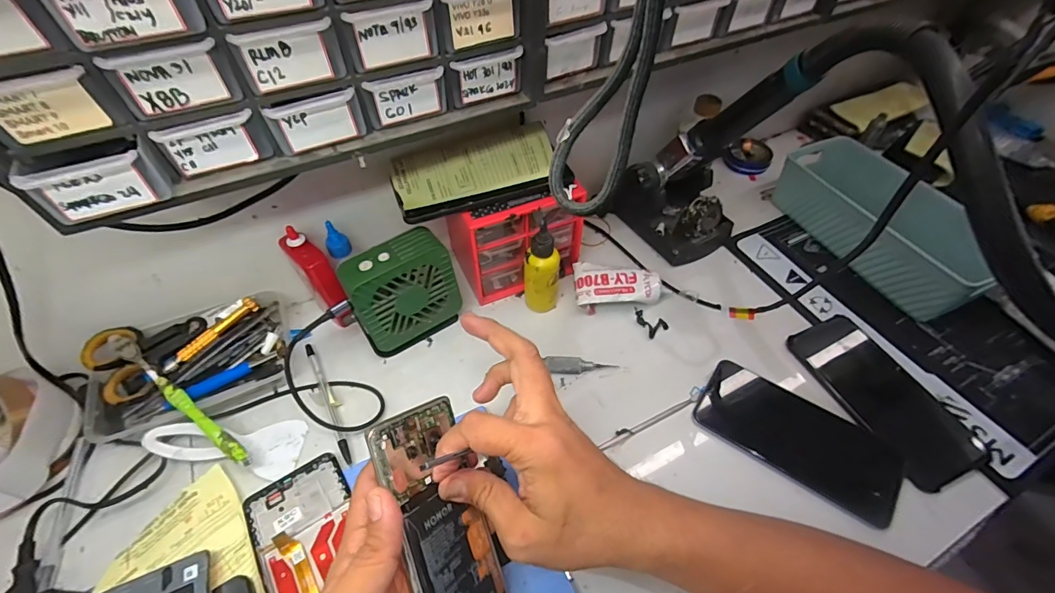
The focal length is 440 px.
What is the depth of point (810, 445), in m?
0.389
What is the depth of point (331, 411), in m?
0.415
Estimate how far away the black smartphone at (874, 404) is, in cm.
42.0
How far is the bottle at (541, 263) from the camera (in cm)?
46.0
